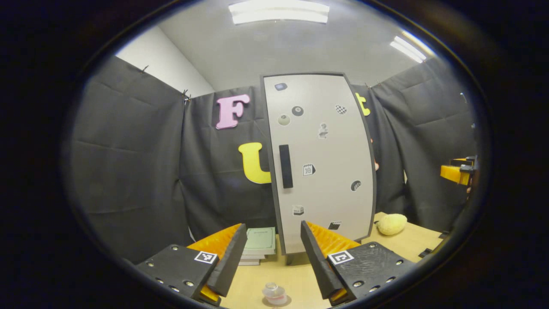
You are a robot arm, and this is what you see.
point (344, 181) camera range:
17.8 in.
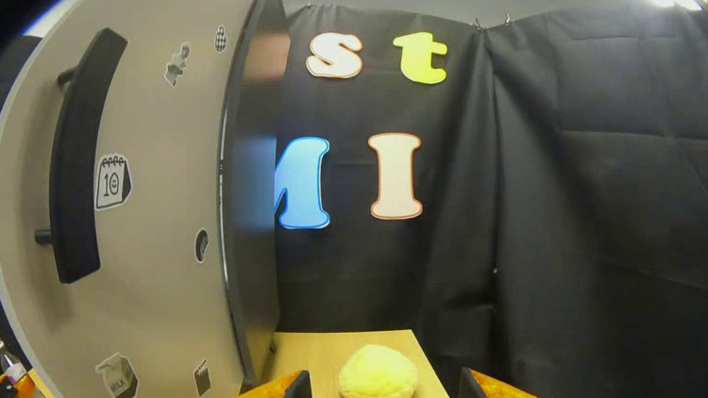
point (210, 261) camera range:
13.9 in.
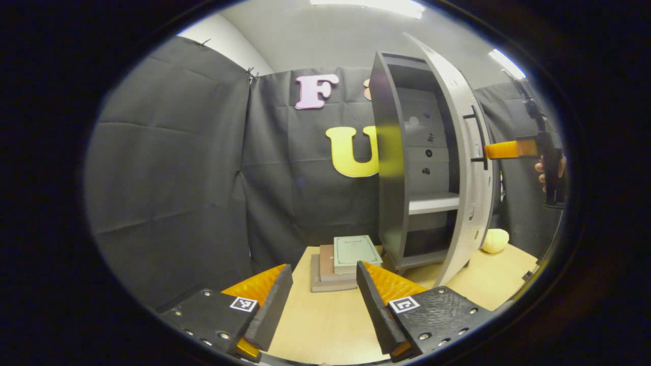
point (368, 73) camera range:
35.8 in.
